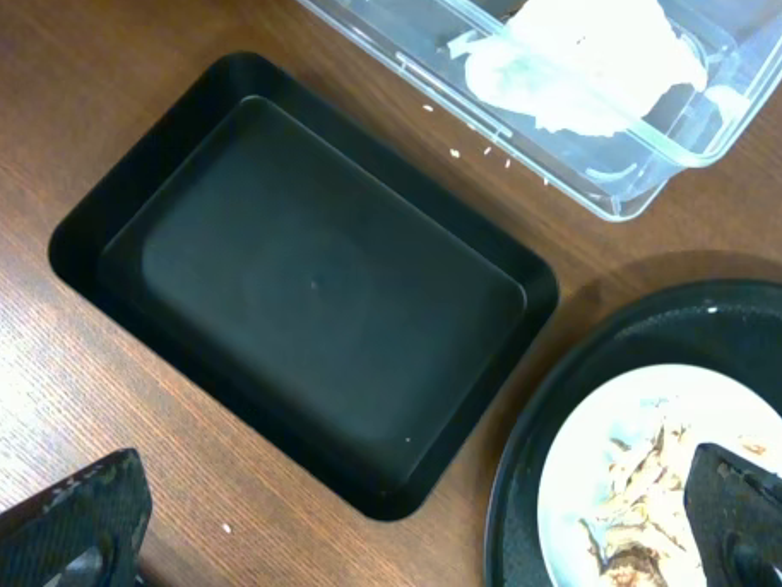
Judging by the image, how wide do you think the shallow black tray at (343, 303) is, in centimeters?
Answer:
19.8 centimeters
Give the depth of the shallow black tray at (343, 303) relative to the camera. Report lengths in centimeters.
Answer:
37.4 centimeters
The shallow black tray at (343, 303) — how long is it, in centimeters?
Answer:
27.8 centimeters
